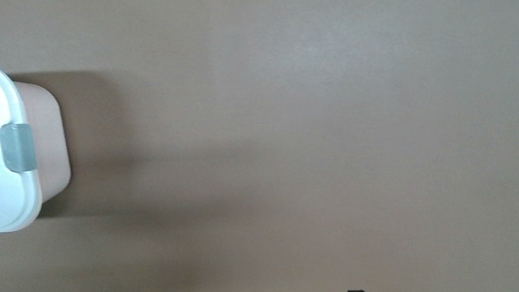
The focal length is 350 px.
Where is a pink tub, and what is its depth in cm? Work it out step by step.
Location: (54, 138)
Endpoints: (25, 83), (25, 226)
Span in pixels = 226 - 83 = 143 px
True span ≈ 21.2 cm
Depth = focal length × true span / span in pixels = 350 × 21.2 / 143 = 51.9 cm
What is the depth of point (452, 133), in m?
0.613
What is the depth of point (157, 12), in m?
0.570
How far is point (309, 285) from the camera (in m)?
0.680
